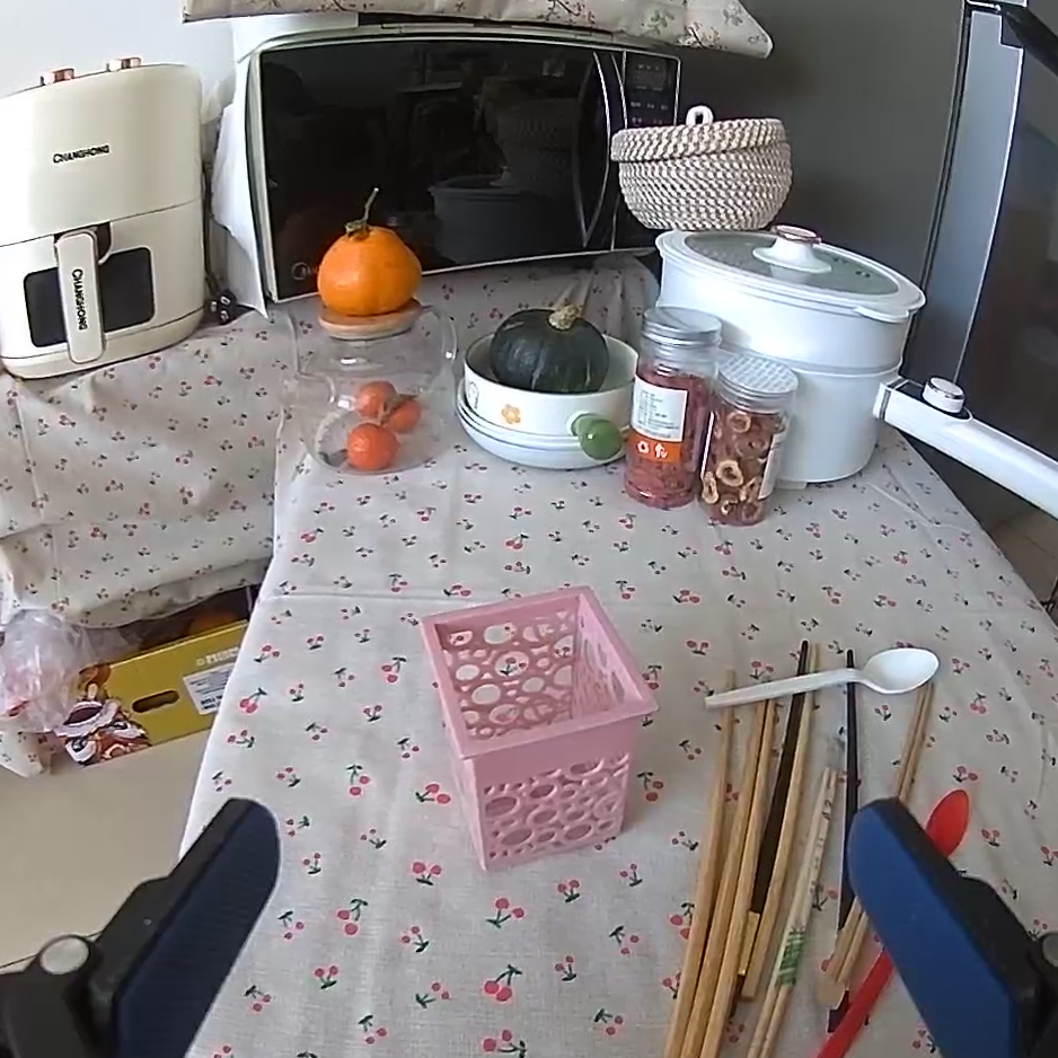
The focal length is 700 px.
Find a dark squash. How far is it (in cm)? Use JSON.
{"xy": [556, 352], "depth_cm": 52.4}
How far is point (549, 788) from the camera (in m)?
0.278
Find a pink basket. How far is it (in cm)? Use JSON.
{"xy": [544, 698], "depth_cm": 33.8}
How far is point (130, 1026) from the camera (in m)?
0.058
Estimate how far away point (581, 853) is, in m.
0.315
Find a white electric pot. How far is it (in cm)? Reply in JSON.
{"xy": [813, 306], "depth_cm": 44.0}
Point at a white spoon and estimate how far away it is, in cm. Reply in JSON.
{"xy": [895, 672], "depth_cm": 40.5}
